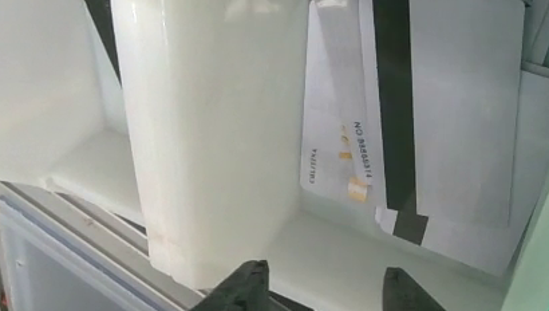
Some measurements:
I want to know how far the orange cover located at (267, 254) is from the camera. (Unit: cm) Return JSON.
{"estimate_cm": null}
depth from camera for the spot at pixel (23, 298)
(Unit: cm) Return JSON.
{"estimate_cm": 51.8}
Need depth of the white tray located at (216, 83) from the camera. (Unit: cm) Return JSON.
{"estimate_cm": 18.1}
